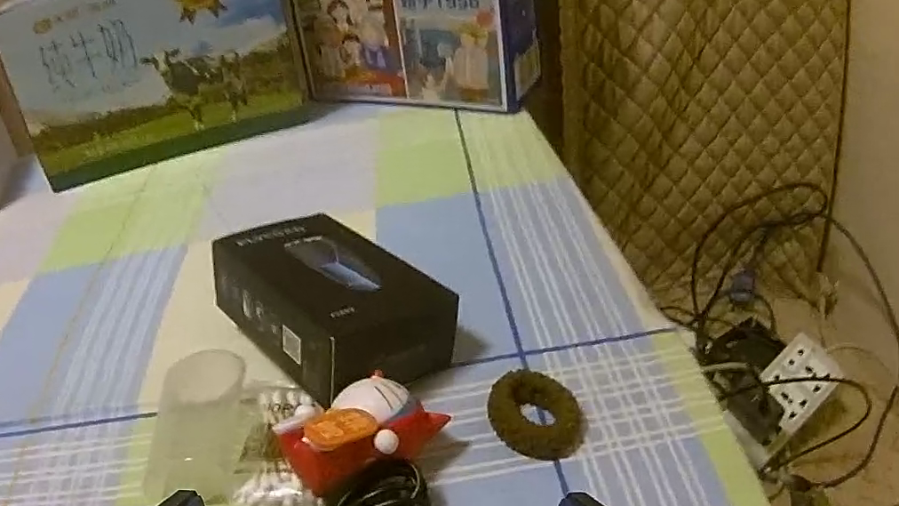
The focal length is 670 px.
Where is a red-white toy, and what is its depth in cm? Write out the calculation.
Location: (374, 420)
Endpoints: (289, 462), (421, 405)
Span in pixels = √((421 - 289)² + (462 - 405)²) = 144 px
Actual span ≈ 6.3 cm
Distance from the camera = focal length × actual span / span in pixels = 670 × 6.3 / 144 = 29.3 cm
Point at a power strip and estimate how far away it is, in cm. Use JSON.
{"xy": [804, 359], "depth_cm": 60.9}
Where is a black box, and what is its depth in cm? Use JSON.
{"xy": [335, 308], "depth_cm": 31.6}
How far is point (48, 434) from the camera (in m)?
0.364
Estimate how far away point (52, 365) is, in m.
0.411
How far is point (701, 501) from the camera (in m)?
0.268
